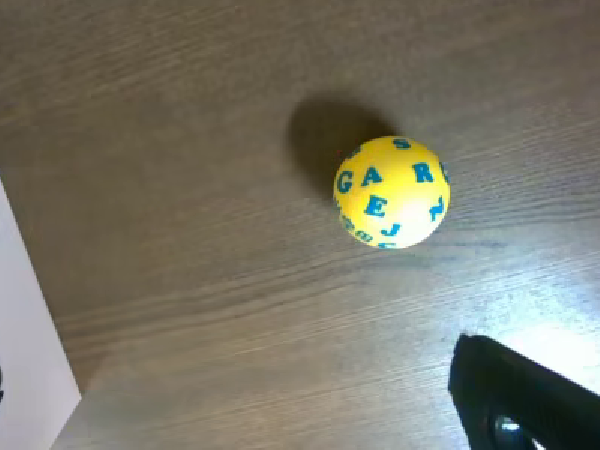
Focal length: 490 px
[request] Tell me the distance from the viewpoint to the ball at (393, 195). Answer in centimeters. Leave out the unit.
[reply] 26.1
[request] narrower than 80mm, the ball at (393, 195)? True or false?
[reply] true
